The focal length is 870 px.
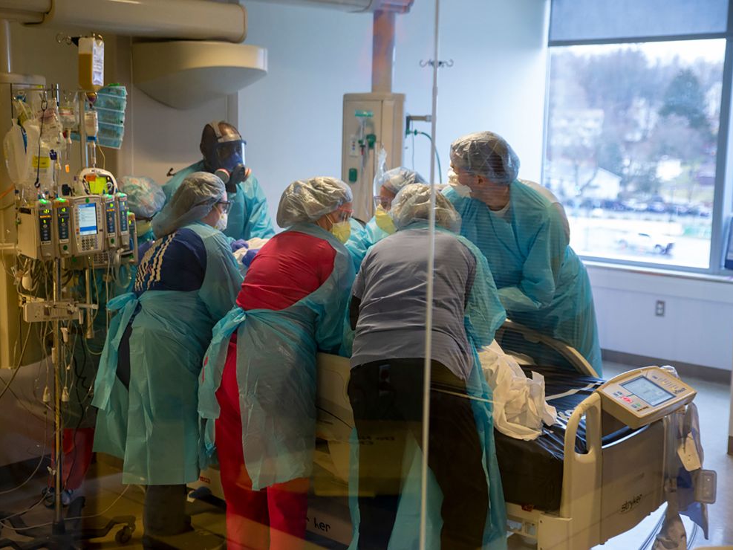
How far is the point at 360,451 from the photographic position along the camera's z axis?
8.70 feet

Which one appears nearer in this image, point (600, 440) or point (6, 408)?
point (600, 440)

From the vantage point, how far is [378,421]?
2.55 m

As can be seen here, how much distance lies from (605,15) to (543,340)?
862mm

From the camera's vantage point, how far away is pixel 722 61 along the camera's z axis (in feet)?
7.04

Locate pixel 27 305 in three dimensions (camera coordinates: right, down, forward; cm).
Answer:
(-104, 10, 266)

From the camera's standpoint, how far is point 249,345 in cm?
258

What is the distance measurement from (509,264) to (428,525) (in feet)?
2.54

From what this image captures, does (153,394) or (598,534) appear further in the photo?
(153,394)

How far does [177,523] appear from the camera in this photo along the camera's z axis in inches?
116

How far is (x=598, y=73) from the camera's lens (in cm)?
227

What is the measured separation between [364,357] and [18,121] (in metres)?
1.31

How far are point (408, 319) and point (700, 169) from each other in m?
0.84

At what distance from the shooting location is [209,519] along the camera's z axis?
2.94 meters

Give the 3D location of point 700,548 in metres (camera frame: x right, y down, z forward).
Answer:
(0.89, 0.72, 2.32)

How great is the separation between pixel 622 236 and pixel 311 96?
3.46ft

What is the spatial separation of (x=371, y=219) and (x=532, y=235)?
530 millimetres

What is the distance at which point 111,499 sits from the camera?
3.07 m

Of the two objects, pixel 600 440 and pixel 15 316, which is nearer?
pixel 600 440

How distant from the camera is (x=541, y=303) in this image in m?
2.35

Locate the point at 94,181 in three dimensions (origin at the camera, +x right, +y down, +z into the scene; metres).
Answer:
(-0.85, -0.29, 2.70)
